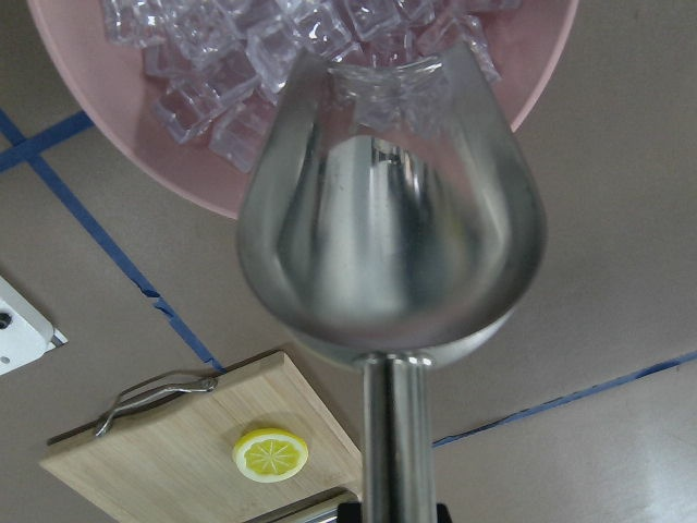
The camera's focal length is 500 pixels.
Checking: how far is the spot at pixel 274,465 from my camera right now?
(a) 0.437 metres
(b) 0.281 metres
(a) 0.437 metres
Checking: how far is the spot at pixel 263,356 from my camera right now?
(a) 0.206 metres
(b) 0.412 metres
(b) 0.412 metres
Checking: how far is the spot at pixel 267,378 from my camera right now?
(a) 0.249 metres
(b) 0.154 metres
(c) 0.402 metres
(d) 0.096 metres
(c) 0.402 metres
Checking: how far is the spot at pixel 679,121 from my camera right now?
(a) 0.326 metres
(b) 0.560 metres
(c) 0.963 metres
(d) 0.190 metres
(a) 0.326 metres
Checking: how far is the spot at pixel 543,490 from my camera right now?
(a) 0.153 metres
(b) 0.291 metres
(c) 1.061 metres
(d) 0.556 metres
(d) 0.556 metres
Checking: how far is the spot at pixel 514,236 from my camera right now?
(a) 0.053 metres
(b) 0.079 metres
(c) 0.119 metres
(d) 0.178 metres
(c) 0.119 metres
